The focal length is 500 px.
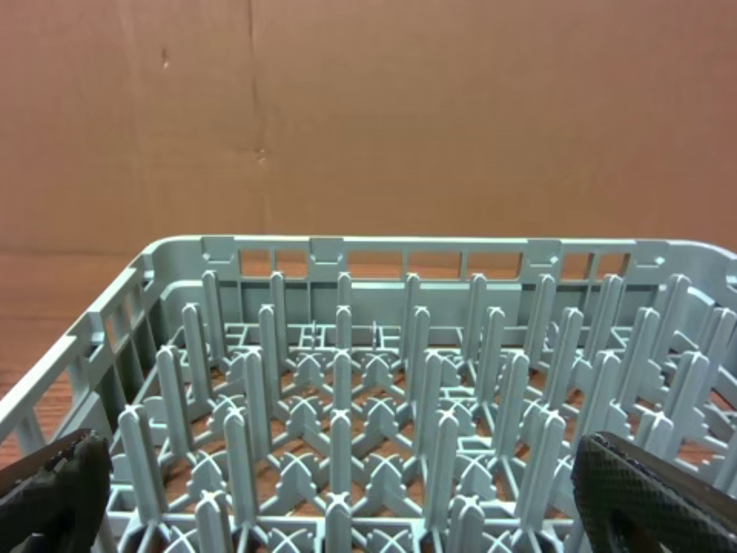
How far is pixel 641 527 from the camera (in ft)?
0.258

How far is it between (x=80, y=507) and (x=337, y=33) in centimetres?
52.9

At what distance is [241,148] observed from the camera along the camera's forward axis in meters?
0.576

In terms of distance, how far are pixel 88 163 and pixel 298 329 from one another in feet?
1.190

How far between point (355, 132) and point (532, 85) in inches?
7.74

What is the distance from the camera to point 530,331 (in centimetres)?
40.8

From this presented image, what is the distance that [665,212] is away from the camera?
60.7 cm

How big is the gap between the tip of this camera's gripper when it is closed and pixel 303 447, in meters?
0.271

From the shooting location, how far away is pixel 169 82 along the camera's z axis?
544 mm

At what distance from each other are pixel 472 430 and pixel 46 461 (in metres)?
0.319

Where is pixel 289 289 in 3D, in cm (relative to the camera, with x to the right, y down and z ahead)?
(-7.2, 1.2, 44.5)

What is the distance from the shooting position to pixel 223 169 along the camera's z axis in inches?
23.13

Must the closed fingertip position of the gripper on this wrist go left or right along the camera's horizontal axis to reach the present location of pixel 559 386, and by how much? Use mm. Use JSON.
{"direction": "right", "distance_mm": 146}

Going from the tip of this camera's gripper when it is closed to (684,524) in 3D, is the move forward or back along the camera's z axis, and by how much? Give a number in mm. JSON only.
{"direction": "back", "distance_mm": 26}

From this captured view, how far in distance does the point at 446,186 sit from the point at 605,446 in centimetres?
52.6

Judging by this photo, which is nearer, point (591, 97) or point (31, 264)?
point (591, 97)

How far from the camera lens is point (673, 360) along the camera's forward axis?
41.9cm

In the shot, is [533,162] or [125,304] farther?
[533,162]

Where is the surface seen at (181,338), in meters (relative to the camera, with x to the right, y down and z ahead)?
(-0.157, 0.052, 0.411)

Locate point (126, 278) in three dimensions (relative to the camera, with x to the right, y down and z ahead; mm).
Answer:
(-167, 2, 334)

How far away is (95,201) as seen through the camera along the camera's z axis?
609 mm

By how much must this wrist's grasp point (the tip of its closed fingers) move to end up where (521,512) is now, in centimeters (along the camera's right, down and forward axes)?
(8.6, 9.0, 17.2)

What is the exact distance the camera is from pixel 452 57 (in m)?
0.531

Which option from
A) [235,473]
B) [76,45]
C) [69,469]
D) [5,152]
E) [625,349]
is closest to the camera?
[69,469]

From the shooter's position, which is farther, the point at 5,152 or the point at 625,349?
the point at 5,152

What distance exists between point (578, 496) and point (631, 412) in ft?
1.088

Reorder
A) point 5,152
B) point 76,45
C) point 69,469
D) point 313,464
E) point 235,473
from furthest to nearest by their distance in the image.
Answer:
point 5,152 > point 76,45 > point 313,464 > point 235,473 > point 69,469
